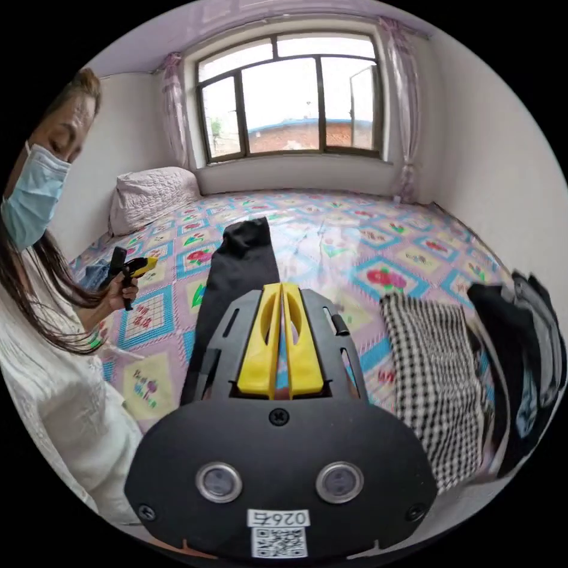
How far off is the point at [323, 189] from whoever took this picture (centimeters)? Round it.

171 cm

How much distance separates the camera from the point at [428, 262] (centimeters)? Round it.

62 cm

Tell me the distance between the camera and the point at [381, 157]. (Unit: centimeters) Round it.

136 cm

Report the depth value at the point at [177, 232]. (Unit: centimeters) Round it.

104 cm

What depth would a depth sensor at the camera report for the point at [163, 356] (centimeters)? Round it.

38 cm

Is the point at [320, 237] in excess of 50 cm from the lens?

yes

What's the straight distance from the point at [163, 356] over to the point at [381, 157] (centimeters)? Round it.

231 cm

